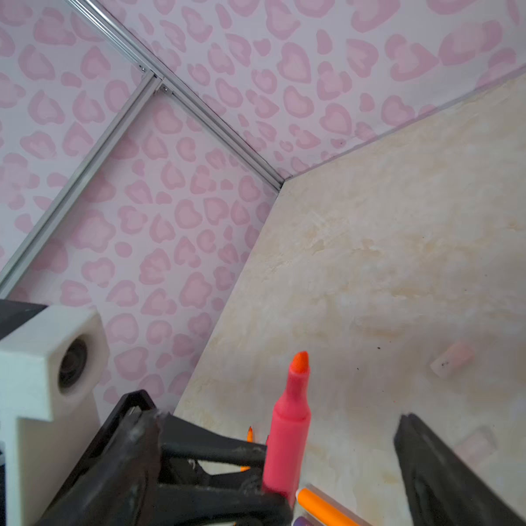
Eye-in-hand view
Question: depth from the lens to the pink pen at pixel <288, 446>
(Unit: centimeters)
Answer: about 11.5 centimeters

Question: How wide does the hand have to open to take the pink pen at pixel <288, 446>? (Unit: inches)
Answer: about 0.6 inches

